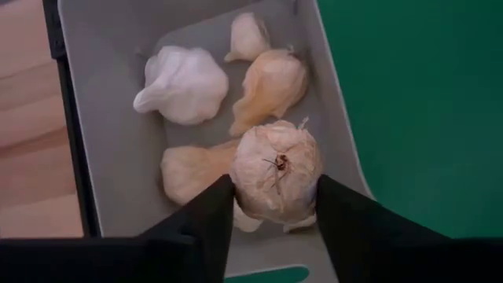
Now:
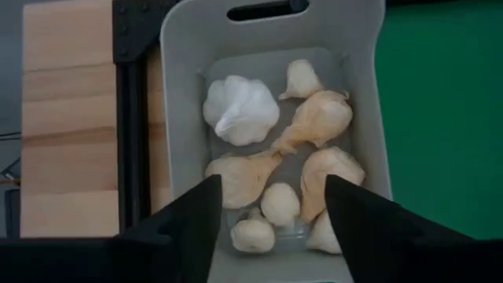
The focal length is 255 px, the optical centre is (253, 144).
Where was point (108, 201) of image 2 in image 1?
[71, 205]
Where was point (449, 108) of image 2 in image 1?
[434, 43]
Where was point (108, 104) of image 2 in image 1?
[60, 103]
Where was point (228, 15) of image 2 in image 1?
out of view
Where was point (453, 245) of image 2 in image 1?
on the gripper
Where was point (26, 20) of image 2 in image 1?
out of view
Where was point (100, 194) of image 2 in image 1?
[66, 198]
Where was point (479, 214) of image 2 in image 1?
[487, 165]
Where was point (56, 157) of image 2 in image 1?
[20, 166]
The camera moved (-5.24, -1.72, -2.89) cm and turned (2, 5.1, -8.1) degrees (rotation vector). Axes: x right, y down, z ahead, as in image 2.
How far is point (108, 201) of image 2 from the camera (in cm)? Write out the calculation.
Same point in image 1: (71, 205)
Lens distortion: small
With the camera's turn undone = (71, 205) rotated by (-2, -5.1, 8.1) degrees = (25, 189)
Shift in x = 25 - 108 = -83 px
Pixels from centre = 25 - 253 = -228 px
Depth = (focal length × move right - pixels from centre × move ahead) / shift = (255 × (-5.24) - (-228) × (-2.89)) / (-83) = (-1336.2 - 658.92) / (-83) = -1995.12 / (-83) = 24.0 cm
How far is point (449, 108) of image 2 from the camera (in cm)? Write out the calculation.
Same point in image 1: (434, 43)
Lens distortion: small
With the camera's turn undone = (434, 43) rotated by (-2, -5.1, 8.1) degrees = (411, 82)
Shift in x = 411 - 449 = -38 px
Pixels from centre = 411 - 253 = 158 px
Depth = (focal length × move right - pixels from centre × move ahead) / shift = (255 × (-5.24) - 158 × (-2.89)) / (-38) = (-1336.2 - (-456.62)) / (-38) = -879.58 / (-38) = 23.1 cm
